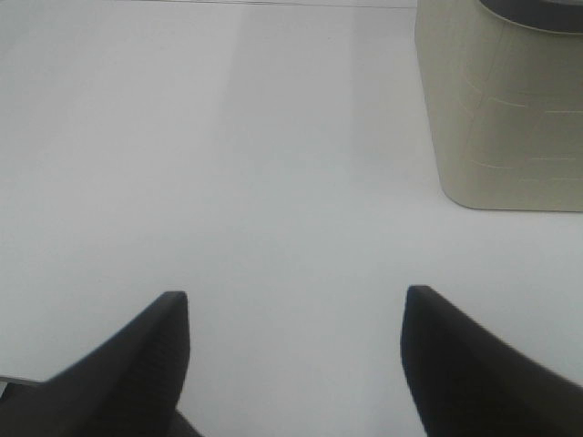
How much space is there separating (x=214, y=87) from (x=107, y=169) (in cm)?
16.1

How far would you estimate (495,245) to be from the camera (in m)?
0.39

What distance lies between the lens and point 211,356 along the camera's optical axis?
34.4cm

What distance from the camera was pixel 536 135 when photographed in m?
0.34

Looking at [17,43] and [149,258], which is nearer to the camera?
[149,258]

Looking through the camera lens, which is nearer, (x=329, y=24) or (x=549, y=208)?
(x=549, y=208)

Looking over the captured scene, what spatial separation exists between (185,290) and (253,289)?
2.23 inches

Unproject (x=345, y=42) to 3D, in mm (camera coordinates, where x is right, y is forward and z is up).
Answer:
(71, 599, 210)

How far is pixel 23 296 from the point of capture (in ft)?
1.24

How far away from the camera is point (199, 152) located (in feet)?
1.57

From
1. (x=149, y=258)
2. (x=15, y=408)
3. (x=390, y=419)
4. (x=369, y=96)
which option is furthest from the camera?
(x=369, y=96)

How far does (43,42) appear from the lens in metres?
0.60

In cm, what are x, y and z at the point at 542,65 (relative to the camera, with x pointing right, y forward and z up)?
(15.7, 28.8, 8.6)

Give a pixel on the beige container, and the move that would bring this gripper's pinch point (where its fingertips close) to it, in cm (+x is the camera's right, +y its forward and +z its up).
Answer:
(501, 109), offset (14.9, 20.6, 9.7)

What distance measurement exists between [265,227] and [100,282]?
0.15 metres

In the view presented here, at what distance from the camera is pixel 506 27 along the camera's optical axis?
283 millimetres

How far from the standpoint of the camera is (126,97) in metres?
0.54

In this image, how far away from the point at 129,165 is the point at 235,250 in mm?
157
